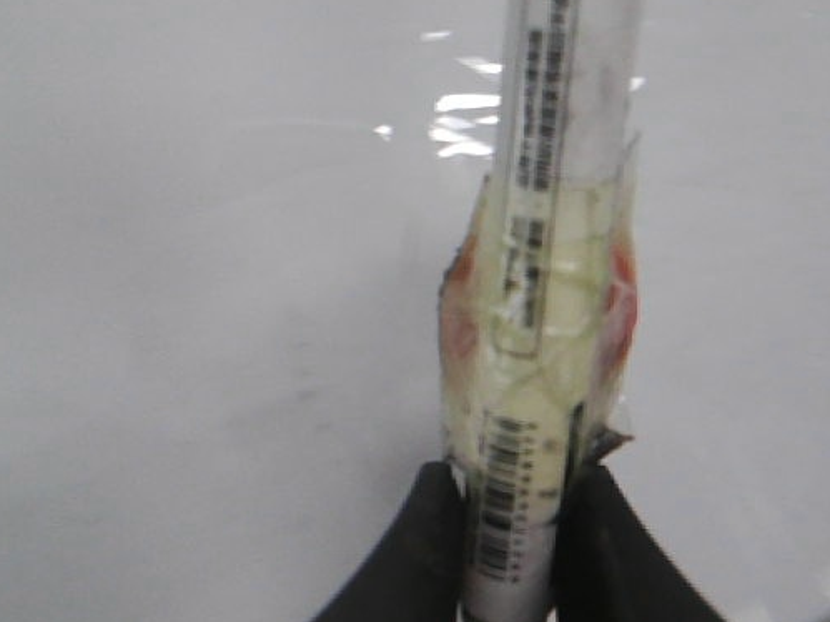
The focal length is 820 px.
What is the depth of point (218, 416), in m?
0.172
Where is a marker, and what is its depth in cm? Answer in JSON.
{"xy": [539, 298], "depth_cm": 9.4}
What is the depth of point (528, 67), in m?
0.087
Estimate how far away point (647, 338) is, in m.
0.194
